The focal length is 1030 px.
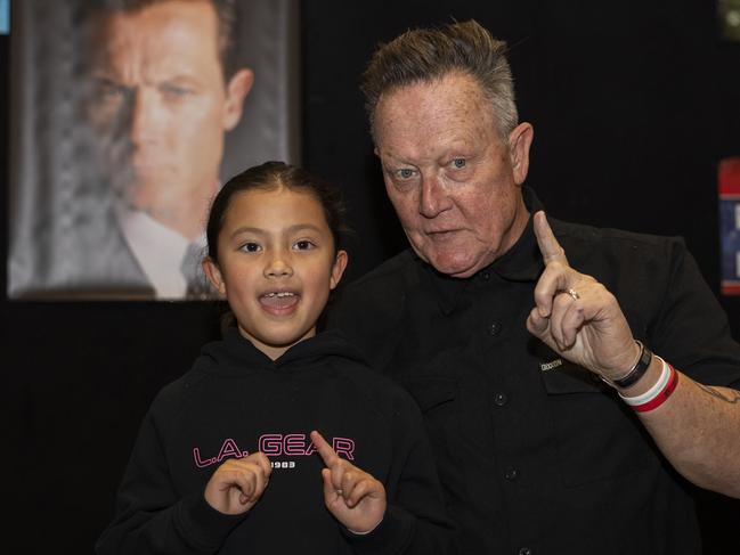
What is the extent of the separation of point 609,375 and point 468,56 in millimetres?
769

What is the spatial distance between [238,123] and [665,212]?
1407 mm

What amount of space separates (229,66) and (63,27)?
0.51 m

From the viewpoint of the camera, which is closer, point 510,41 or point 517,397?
point 517,397

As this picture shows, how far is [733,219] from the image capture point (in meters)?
3.38

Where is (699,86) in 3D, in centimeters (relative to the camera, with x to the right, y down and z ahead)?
(108, -63, 337)

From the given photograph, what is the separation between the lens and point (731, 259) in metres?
3.38

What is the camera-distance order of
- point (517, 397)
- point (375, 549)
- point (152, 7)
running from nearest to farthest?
point (375, 549) → point (517, 397) → point (152, 7)

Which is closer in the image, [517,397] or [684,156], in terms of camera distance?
[517,397]

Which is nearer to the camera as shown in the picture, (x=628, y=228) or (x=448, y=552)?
(x=448, y=552)

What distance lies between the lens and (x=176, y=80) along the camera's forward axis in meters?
3.16

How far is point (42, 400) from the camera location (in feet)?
10.2

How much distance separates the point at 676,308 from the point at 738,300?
52.8 inches

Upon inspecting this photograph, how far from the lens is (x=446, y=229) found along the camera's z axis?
2170 millimetres

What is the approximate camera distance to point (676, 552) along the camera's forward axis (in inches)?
85.4

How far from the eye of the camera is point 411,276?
2.45m

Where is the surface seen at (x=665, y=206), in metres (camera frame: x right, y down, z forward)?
(0.97, -0.23, 3.36)

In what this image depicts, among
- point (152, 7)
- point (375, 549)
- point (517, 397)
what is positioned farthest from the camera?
point (152, 7)

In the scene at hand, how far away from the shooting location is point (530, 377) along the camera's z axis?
2184 mm

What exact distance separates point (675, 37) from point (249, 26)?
4.54 feet

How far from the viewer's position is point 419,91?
218 centimetres

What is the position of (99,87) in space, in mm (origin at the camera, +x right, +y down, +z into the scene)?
(-826, -582, 3143)

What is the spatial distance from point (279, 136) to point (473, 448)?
1402 mm
